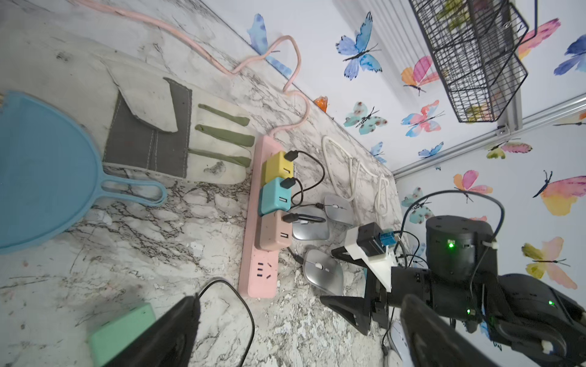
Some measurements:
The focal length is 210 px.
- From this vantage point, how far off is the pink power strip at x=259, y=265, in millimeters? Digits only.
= 263
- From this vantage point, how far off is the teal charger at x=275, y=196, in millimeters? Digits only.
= 257
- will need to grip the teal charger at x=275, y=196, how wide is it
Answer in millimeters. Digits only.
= 41
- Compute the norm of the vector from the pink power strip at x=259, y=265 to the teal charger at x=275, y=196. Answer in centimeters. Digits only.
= 8.5
